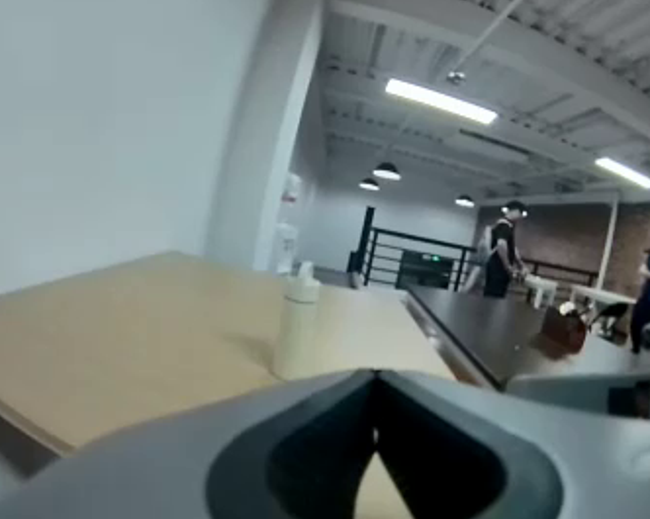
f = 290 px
Depth estimate for the surface at column 580, row 138, please. Give it in centimetres. Roughly is fine. Reply in plain English. It's about 303 cm away.
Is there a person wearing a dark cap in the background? Yes, there is
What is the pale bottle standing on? A light wooden tabletop
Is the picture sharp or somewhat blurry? Somewhat blurry
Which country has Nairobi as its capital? Kenya
